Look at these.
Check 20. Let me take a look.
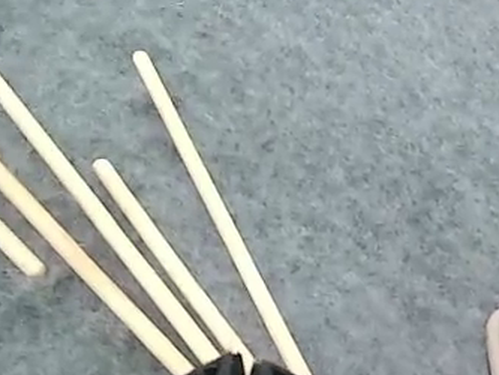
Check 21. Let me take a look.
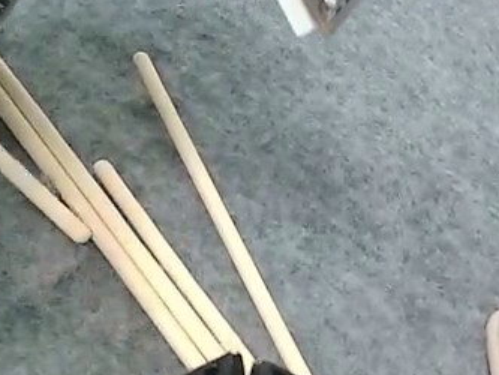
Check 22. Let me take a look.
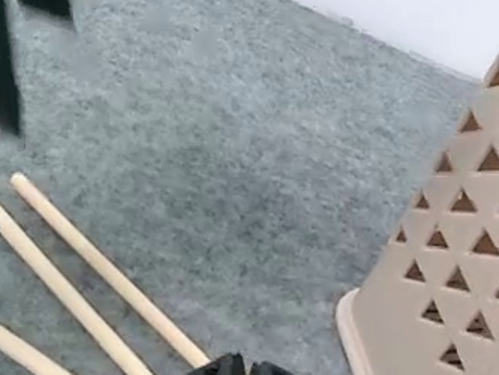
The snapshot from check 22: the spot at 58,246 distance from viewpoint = 24 cm
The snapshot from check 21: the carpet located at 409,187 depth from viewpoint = 27 cm
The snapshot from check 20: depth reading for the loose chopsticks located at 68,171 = 21 cm
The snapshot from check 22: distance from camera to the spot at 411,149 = 35 cm
